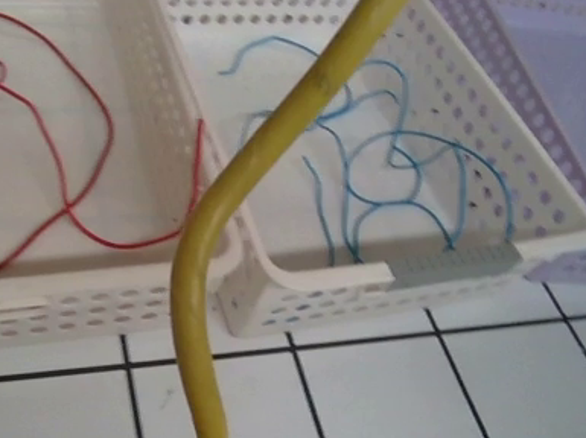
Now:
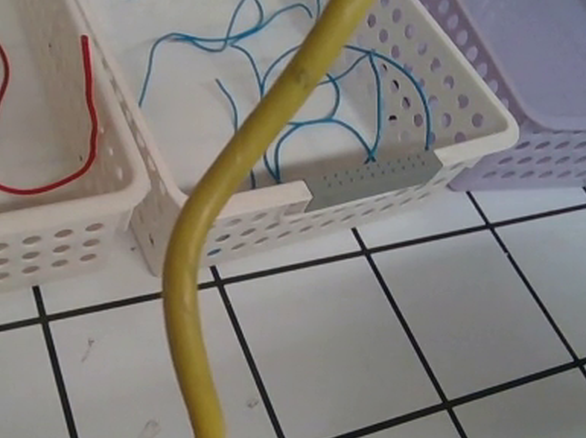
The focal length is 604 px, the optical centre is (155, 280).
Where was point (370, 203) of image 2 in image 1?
[447, 287]
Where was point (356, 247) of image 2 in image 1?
[429, 327]
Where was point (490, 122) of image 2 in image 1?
[572, 220]
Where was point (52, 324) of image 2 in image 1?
[135, 371]
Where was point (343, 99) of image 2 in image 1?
[424, 185]
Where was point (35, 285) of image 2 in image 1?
[123, 333]
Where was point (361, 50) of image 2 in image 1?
[445, 141]
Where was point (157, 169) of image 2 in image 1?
[250, 238]
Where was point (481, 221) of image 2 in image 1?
[557, 313]
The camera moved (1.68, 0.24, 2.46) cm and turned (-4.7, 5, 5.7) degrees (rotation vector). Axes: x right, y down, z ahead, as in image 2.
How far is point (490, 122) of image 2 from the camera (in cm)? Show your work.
Match in image 1: (572, 220)
Lens distortion: too large to triangulate
Depth ≈ 33.2 cm
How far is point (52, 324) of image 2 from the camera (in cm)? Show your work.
Match in image 1: (135, 371)
Lens distortion: small
With the camera's turn undone = (135, 371) rotated by (4.7, -5, -5.7) degrees = (89, 325)
Parallax in x = 89 - 52 = 37 px
Pixels from centre = 89 - 155 = -66 px
Depth = (focal length × move right - pixels from centre × move ahead) / parallax = (604 × 1.68 - (-66) × 2.46) / 37 = (1014.72 - (-162.36)) / 37 = 1177.08 / 37 = 31.8 cm
